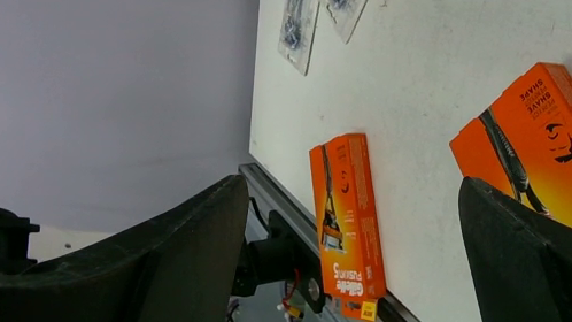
Say the depth of the orange box at 352,265. A rough figure will do. Roughly 49 cm.
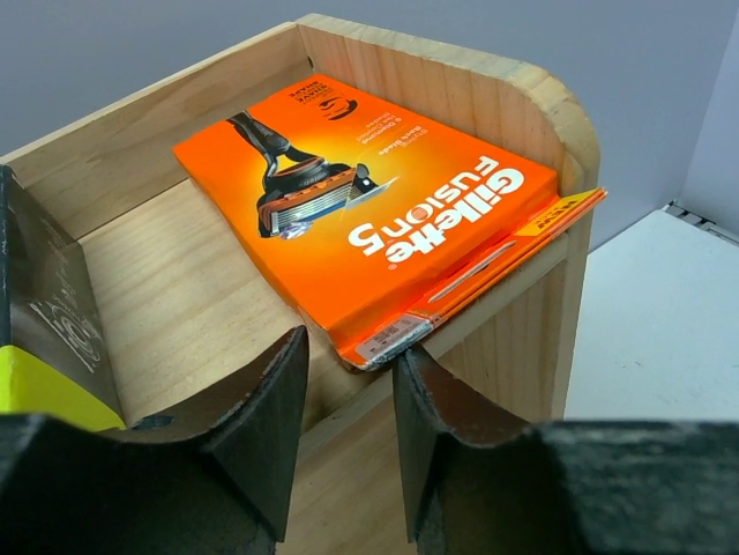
Say the depth of the orange pack at 381,216. A rough figure will do. Roughly 16 cm.
